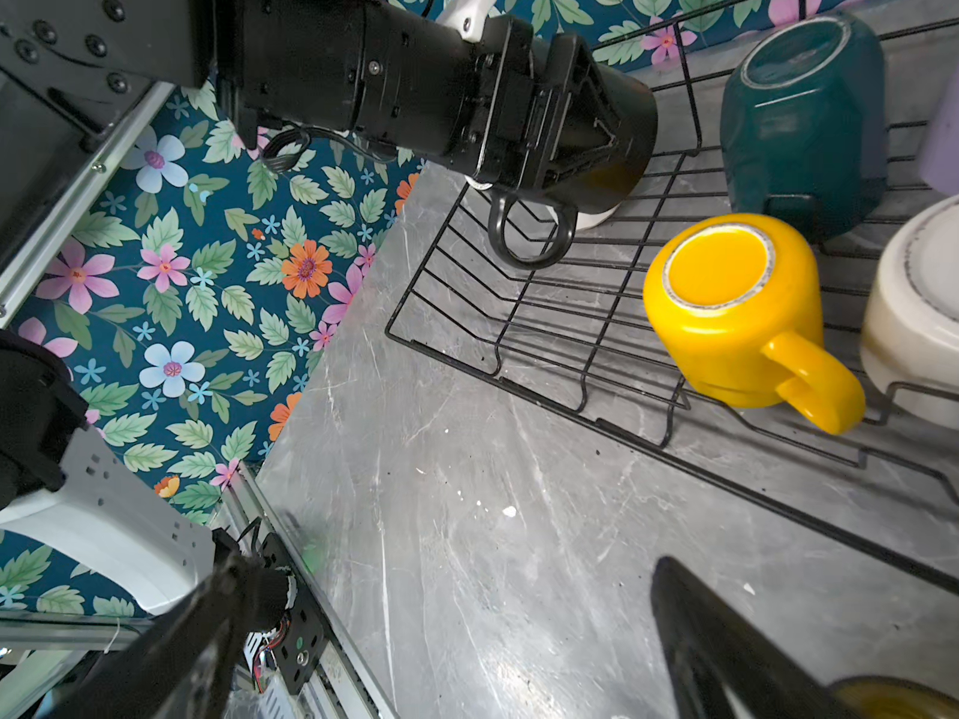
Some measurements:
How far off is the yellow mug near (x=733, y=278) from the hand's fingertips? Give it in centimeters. 20.5 centimeters
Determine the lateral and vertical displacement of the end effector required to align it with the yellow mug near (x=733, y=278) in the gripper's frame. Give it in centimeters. right: 15.0 centimeters, up: 2.3 centimeters
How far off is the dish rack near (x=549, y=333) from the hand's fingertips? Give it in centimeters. 34.5 centimeters
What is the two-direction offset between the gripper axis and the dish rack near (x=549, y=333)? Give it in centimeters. right: 11.1 centimeters, down: 8.8 centimeters
